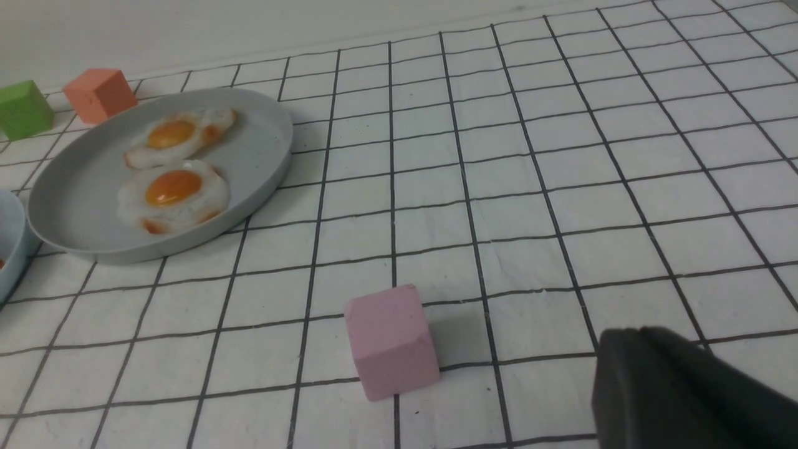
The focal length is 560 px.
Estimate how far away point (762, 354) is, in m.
0.253
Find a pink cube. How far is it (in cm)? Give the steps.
Pixel: (389, 339)
Endpoints: (377, 292), (404, 392)
Size in pixels = sqrt((404 - 377)**2 + (392 - 292)**2) = 104 px
Real size ~ 4.7 cm
Depth = focal length * real size / size in pixels = 560 * 4.7 / 104 = 25.3 cm
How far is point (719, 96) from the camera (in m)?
0.398
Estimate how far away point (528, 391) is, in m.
0.257
